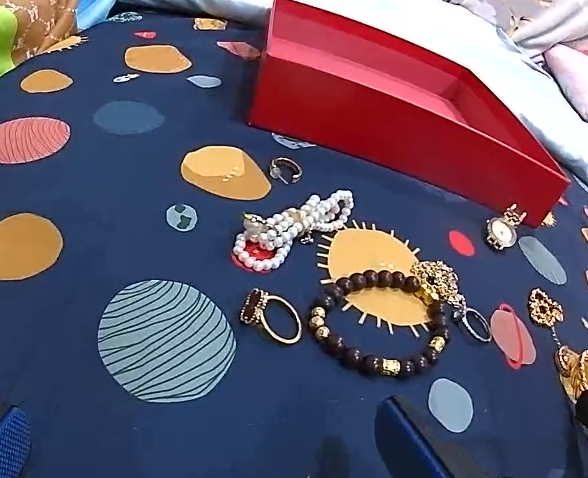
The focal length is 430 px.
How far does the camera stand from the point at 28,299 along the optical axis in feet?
0.410

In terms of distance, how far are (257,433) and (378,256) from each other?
0.113 metres

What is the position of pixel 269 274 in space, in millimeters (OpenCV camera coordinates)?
(-10, 14, 176)

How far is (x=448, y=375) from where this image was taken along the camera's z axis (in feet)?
0.558

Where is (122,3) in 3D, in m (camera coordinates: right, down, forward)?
(-0.175, -0.271, 0.401)

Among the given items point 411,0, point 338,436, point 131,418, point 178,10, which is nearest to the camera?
point 131,418

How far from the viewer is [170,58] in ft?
1.030

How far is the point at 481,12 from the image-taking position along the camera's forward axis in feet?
3.604

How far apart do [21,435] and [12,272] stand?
0.219ft

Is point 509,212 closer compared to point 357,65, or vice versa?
point 509,212

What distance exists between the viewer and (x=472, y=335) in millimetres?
194

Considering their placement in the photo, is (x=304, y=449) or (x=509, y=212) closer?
(x=304, y=449)

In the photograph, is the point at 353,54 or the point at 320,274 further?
the point at 353,54

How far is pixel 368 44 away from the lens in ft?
1.443

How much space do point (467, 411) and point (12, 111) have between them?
0.282 metres

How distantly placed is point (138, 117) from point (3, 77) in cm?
11.5

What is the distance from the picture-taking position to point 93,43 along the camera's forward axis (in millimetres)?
309

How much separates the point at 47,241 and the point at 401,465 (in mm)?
146

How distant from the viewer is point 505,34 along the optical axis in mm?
1113

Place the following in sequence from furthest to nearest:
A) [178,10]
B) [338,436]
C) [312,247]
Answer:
[178,10], [312,247], [338,436]

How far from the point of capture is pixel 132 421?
11.1 cm

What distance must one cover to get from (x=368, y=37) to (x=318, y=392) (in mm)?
409

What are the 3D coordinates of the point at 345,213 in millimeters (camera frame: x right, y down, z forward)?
(27, -13, 217)
